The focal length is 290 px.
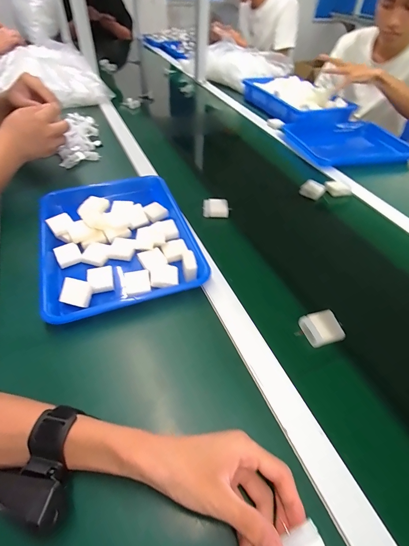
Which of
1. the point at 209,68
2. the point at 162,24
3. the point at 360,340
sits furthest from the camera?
the point at 162,24

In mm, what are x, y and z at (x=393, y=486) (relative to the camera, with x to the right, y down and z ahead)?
(350, 395, 544)

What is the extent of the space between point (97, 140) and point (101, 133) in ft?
1.01

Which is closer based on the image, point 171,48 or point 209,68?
point 209,68

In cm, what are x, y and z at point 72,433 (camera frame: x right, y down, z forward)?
(-12.3, 15.0, 27.3)

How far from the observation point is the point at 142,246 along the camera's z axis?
0.50 meters

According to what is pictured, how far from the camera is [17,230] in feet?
1.92

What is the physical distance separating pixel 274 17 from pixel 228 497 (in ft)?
5.92

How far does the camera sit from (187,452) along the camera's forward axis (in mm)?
260

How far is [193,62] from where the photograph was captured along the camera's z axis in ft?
4.18

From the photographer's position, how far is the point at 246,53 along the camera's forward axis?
3.936 feet

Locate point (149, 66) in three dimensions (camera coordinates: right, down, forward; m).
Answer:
(-0.312, -1.172, 1.670)

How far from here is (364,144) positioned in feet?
2.99

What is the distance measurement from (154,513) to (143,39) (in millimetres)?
2056

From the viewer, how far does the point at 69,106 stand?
3.107ft

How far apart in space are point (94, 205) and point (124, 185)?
0.10m

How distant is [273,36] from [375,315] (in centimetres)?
148.5

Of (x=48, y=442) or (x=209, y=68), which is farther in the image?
(x=209, y=68)

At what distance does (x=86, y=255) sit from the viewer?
0.49 meters

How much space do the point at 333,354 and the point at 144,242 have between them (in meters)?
0.43

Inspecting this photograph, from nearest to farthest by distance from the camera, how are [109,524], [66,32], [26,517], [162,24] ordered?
1. [26,517]
2. [109,524]
3. [66,32]
4. [162,24]

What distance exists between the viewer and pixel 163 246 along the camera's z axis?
49.8 centimetres

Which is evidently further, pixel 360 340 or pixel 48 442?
pixel 360 340
